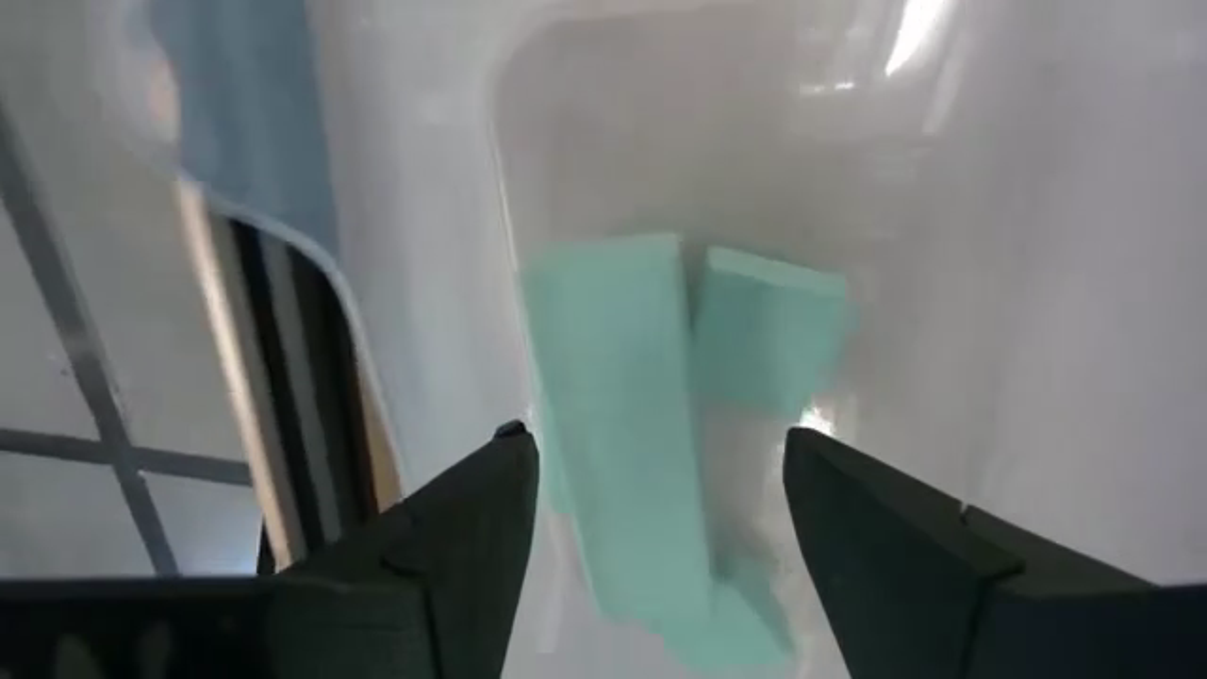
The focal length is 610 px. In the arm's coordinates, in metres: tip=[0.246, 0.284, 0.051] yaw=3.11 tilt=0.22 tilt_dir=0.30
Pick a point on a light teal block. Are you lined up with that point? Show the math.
Light teal block: pixel (774, 317)
Where the gripper would land: (681, 382)
Error right in the image ~ 0.019 m
Error up in the image ~ 0.013 m
Image right, in the arm's axes = (cos(yaw), sin(yaw)) = (cos(3.11), sin(3.11)) = (-1.000, 0.032)
Image up, in the arm's axes = (-sin(yaw), cos(yaw)) = (-0.032, -1.000)
Move = error right * image right + error up * image up = 0.019 * (-1.000, 0.032) + 0.013 * (-0.032, -1.000) = (-0.019, -0.012) m
New position = tip + move = (0.246, 0.284) + (-0.019, -0.012) = (0.227, 0.272) m
Length of the move = sqrt((-0.019)**2 + (-0.012)**2) = 0.022 m
Lined up (within 0.02 m)? 0.022 >= 0.02, so no
